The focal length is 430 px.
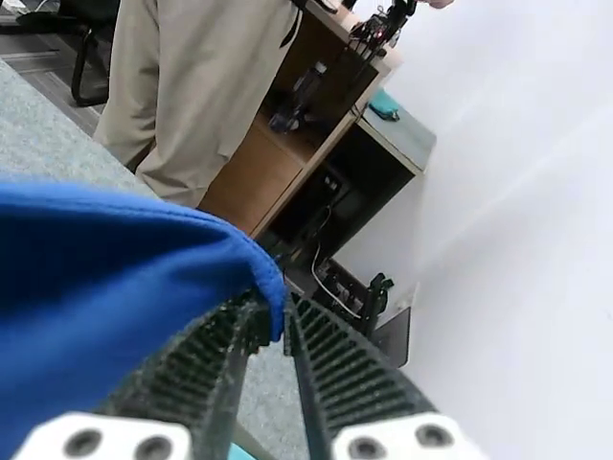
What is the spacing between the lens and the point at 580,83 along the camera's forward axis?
1505 millimetres

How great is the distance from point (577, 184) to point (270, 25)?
1057 mm

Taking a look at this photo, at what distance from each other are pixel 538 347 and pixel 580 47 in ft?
3.56

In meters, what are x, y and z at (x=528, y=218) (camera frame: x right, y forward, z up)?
(0.765, 1.471, 0.023)

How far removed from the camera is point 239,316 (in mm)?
115

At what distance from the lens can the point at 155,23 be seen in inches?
33.52

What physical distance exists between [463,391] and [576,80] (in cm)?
113.9

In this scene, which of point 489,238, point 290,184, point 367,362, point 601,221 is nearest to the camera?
point 367,362

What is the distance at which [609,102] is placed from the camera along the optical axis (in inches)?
58.18

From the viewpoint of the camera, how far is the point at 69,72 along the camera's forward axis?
5.750 ft

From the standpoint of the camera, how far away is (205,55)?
85.4 centimetres

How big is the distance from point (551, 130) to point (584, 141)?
0.13 metres

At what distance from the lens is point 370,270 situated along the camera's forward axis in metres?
2.07

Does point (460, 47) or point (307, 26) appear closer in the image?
point (307, 26)

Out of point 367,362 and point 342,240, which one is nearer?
point 367,362

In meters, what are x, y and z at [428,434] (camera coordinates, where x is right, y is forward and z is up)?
(0.022, 0.077, -0.037)

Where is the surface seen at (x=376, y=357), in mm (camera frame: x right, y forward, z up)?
(17, 97, -30)

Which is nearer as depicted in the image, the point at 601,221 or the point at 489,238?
the point at 601,221

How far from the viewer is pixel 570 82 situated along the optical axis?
59.82 inches

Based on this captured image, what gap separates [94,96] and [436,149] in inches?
54.28

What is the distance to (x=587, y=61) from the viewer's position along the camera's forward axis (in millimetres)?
1479

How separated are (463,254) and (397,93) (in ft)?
2.30

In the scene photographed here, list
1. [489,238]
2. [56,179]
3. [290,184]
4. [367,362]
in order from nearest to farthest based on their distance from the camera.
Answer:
1. [367,362]
2. [56,179]
3. [290,184]
4. [489,238]
